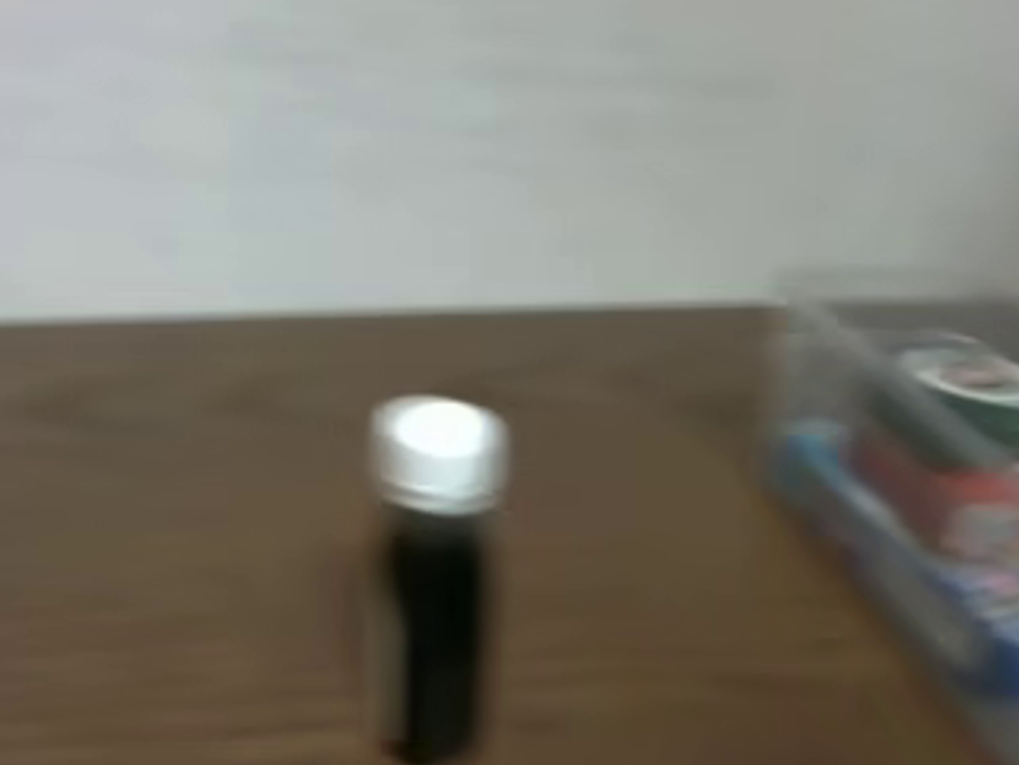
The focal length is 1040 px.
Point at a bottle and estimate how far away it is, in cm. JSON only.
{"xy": [439, 436], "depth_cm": 28.1}
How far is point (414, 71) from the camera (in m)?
0.545
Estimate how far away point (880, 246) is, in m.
0.724
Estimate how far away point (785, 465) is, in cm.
47.2
